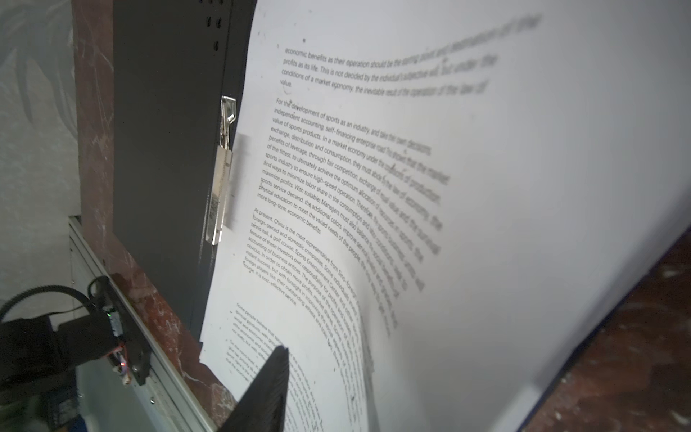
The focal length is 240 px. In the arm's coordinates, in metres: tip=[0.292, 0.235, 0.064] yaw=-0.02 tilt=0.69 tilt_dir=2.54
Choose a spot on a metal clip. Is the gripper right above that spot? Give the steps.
Metal clip: pixel (224, 153)
Spot straight below the gripper: (385, 306)
Gap right in the image ≈ -0.127 m
Gap up in the image ≈ 0.085 m
Image right, in the arm's axes = (cos(yaw), sin(yaw)) = (cos(-0.02), sin(-0.02)) = (1.000, -0.020)
Image up, in the arm's axes = (-sin(yaw), cos(yaw)) = (0.020, 1.000)
Move = gap right × image right + gap up × image up = -0.127 × (1.000, -0.020) + 0.085 × (0.020, 1.000) = (-0.125, 0.088) m
New position = tip + move = (0.292, 0.235) + (-0.125, 0.088) = (0.167, 0.323) m
Distance to move = √((-0.125)² + 0.088²) = 0.153 m
Lined up (within 0.02 m)? 0.153 ≥ 0.02, so no
